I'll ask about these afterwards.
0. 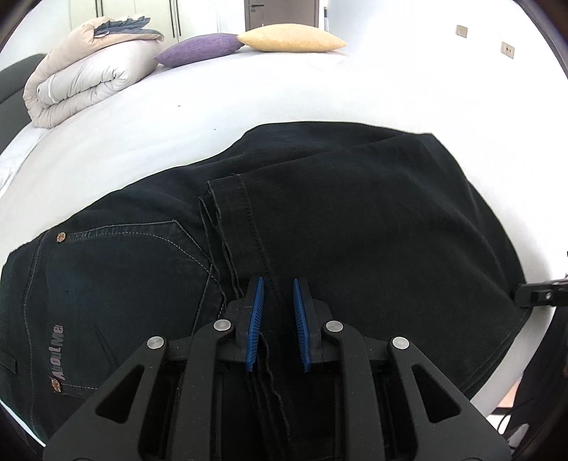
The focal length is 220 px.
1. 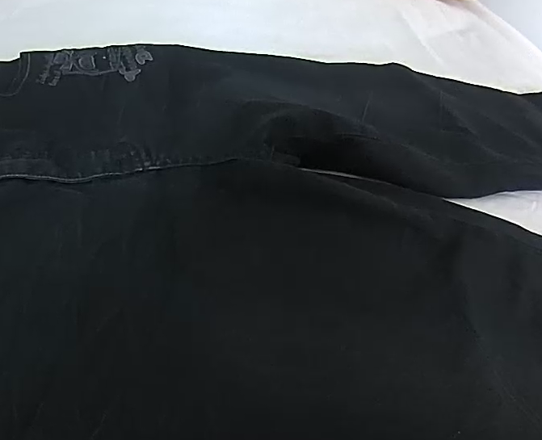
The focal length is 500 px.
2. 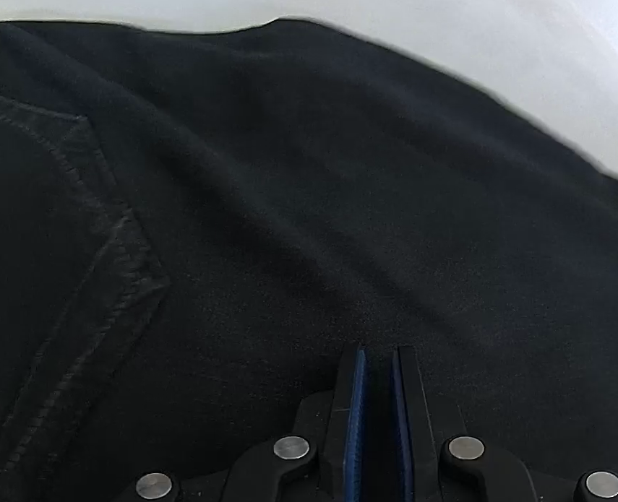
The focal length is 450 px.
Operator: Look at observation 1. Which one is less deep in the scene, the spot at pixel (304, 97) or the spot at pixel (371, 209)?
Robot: The spot at pixel (371, 209).
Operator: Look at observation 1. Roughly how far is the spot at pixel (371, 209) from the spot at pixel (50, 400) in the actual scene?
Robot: 22.7 cm.
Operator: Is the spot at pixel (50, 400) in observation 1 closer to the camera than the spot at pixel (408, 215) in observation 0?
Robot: Nope.
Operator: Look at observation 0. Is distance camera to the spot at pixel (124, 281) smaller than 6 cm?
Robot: Nope.
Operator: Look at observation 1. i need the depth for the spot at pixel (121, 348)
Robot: 22.5 cm.
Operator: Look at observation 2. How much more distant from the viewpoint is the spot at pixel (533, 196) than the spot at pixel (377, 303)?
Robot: 4.4 cm.
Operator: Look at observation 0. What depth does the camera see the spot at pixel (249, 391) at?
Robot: 8.8 cm.
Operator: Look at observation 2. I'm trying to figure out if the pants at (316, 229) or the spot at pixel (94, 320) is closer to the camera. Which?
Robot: The spot at pixel (94, 320).
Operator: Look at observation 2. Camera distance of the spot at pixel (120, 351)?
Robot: 11.1 cm.
